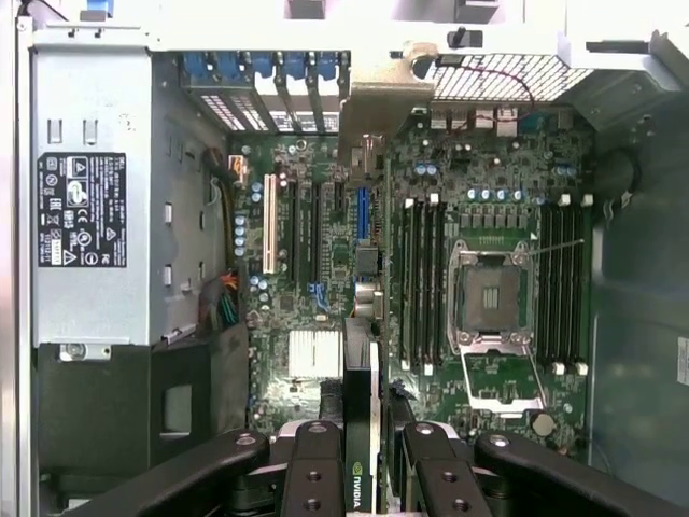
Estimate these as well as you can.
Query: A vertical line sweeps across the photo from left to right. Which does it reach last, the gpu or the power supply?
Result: the gpu
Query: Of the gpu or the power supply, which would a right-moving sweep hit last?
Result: the gpu
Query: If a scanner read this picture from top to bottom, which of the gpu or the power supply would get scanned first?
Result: the power supply
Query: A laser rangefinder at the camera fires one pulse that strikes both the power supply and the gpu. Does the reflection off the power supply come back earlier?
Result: no
